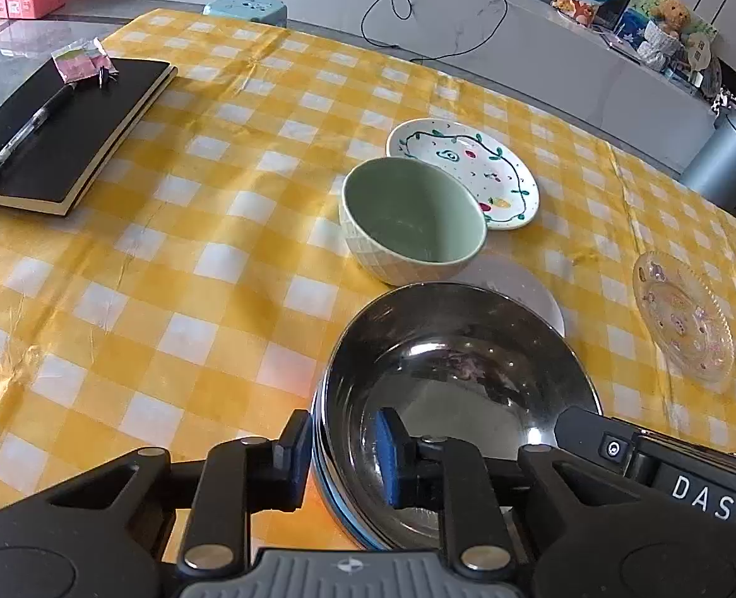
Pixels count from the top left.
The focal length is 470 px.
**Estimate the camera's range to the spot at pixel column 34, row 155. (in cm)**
27.8 cm.

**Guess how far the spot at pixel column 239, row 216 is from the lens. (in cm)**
31.5 cm.

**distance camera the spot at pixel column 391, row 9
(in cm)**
130.6 cm.

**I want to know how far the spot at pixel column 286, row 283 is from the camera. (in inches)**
11.7 in.

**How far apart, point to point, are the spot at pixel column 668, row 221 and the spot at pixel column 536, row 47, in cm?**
112.2 cm.

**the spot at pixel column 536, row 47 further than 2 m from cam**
No.

